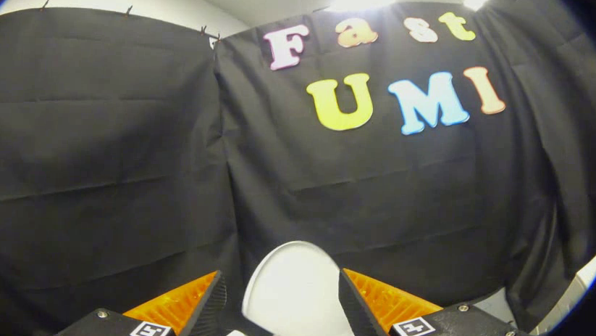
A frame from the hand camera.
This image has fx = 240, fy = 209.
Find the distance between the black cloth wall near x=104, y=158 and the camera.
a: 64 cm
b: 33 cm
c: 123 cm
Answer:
a
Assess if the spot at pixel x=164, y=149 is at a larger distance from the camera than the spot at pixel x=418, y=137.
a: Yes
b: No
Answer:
b
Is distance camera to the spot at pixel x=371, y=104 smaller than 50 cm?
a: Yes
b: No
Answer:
b
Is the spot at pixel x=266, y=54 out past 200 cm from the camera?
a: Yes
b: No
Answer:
b
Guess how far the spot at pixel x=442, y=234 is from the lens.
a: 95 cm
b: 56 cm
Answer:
a
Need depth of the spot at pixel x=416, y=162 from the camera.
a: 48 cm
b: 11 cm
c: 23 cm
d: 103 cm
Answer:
d
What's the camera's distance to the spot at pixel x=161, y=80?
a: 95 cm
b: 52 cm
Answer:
a
